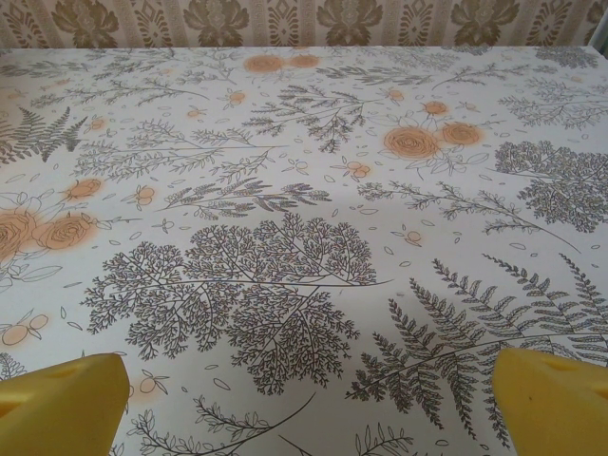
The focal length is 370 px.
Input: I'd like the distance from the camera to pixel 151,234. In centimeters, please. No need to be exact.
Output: Roughly 22 cm
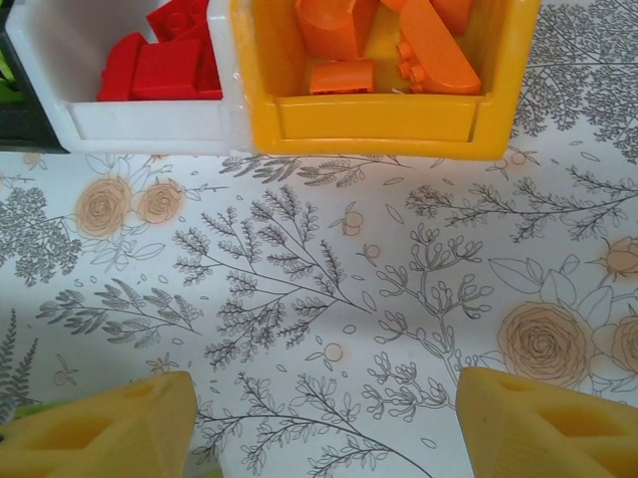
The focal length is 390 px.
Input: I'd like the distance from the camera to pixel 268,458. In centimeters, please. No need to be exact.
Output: Roughly 19 cm
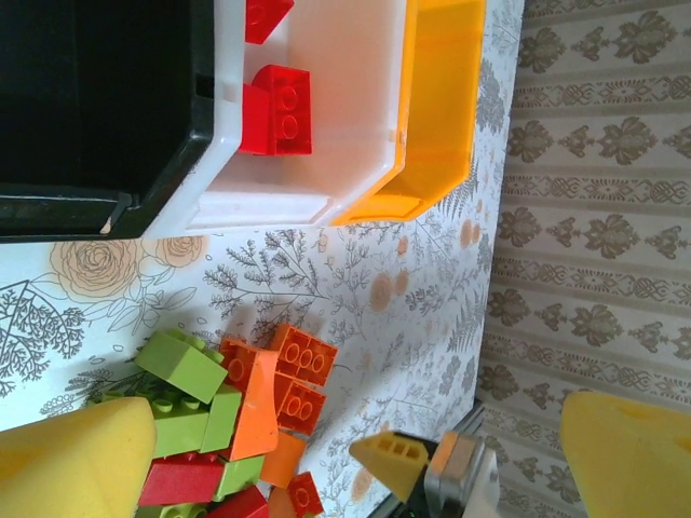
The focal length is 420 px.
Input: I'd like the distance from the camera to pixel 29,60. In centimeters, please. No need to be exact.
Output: Roughly 16 cm
